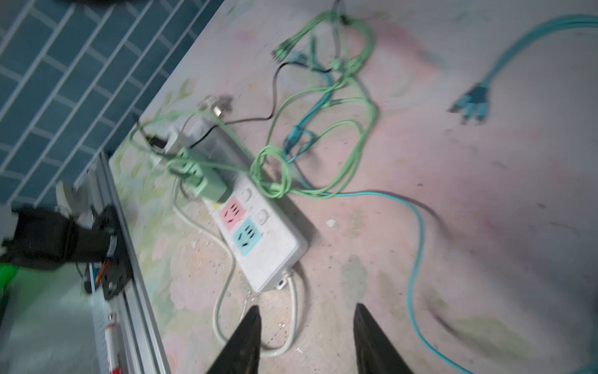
- d(the spot at pixel column 73, row 113, the white power strip seen at column 274, row 255): 63.5 cm
- distance from the spot at pixel column 315, row 263 to the spot at pixel column 435, row 362: 13.7 cm
- 3D dist the spot at pixel column 333, row 261 to the spot at pixel column 56, row 301: 65.8 cm
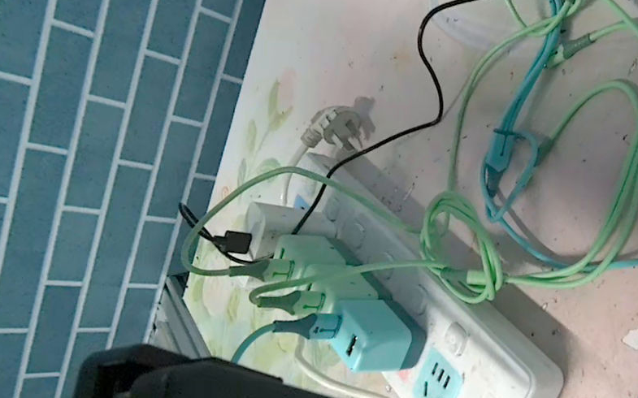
- d(the spot at pixel column 198, row 67, the spot at pixel column 118, row 162): 13.8 cm
- distance from the spot at pixel column 530, row 34 to the white power strip seen at column 481, row 356: 18.3 cm
- 3D dist the spot at pixel column 227, row 277 to the spot at pixel column 410, row 283: 36.4 cm
